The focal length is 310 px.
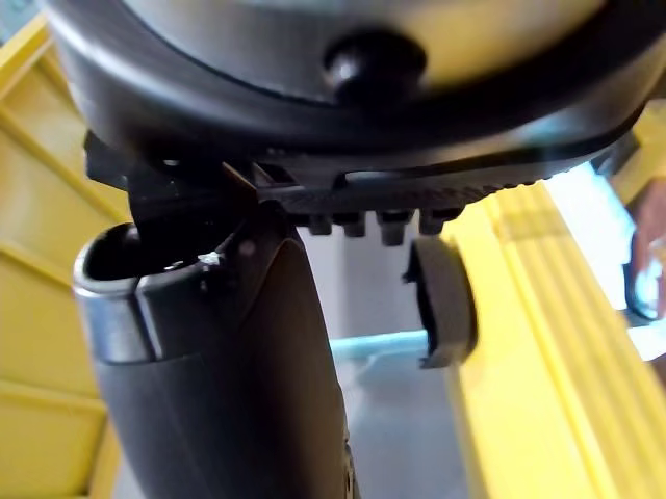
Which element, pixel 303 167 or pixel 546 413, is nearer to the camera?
pixel 303 167

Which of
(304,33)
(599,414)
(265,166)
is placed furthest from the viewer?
(599,414)

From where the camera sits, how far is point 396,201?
0.250 feet

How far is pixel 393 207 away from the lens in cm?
8.0

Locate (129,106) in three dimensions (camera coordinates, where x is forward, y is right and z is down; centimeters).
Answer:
(5.4, -3.6, -2.6)

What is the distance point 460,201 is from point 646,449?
13.9 centimetres

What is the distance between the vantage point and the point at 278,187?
0.238 ft

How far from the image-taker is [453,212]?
86 millimetres

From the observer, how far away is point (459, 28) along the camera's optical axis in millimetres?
45

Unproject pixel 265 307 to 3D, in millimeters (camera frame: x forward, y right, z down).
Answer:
(64, -15, 11)

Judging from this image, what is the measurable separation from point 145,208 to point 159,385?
36mm

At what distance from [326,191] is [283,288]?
24 millimetres

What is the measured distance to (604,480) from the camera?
123 millimetres

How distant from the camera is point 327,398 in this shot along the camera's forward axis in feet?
0.272

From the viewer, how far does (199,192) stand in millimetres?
66

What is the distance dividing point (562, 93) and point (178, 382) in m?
0.083

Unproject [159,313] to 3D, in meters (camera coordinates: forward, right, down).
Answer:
(0.053, -0.031, 0.010)

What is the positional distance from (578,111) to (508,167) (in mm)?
14

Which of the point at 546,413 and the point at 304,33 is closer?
the point at 304,33

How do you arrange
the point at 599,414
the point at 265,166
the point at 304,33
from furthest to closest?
the point at 599,414 → the point at 265,166 → the point at 304,33

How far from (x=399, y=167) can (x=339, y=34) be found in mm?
25

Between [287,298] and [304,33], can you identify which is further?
[287,298]

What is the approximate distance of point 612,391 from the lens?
0.437ft
